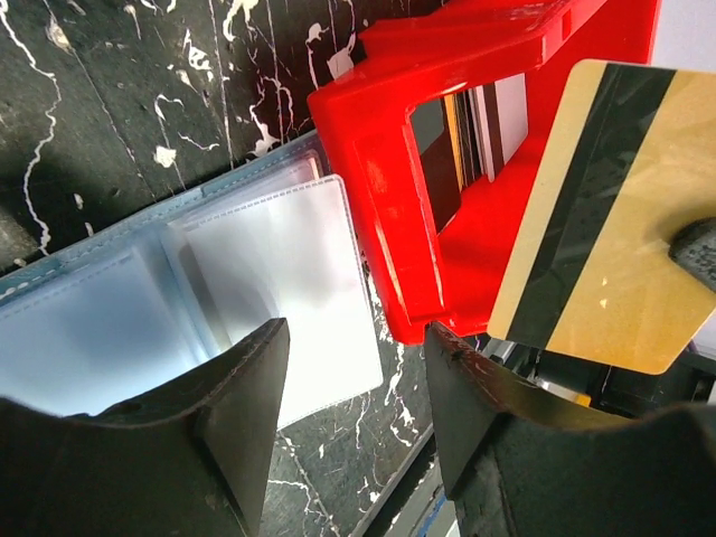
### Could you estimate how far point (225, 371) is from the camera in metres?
The depth at point (225, 371) is 0.10 meters.

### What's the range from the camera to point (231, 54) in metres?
The camera's distance to point (231, 54) comes out to 0.13 meters.

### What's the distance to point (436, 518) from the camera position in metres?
Looking through the camera, point (436, 518) is about 0.38 meters away.

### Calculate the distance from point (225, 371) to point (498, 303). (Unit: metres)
The estimated distance from point (498, 303) to point (225, 371) is 0.08 meters.

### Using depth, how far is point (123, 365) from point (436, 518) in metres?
A straight line from point (123, 365) to point (436, 518) would be 0.35 meters long.

